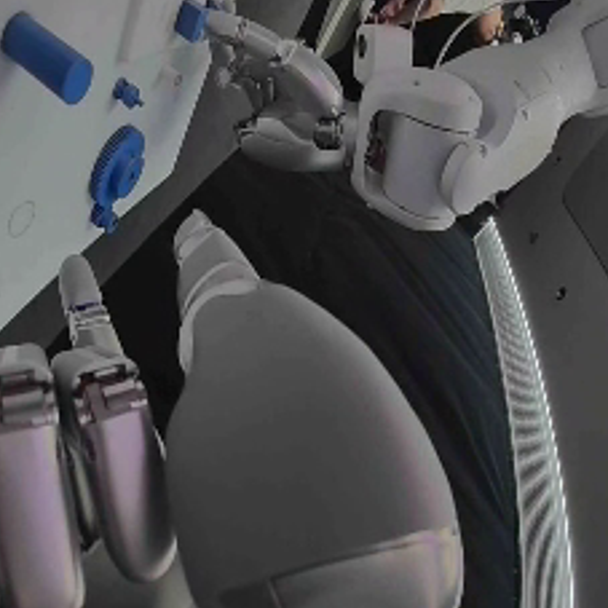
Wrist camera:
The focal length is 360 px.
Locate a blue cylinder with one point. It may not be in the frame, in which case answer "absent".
44,60
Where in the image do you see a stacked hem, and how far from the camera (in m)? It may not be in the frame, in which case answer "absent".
absent
